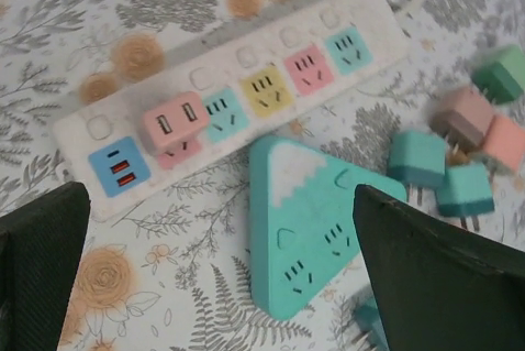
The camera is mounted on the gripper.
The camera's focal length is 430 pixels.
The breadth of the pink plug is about 3 cm.
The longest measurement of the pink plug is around 4 cm.
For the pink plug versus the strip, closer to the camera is the pink plug.
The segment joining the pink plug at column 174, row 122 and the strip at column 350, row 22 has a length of 19 cm.
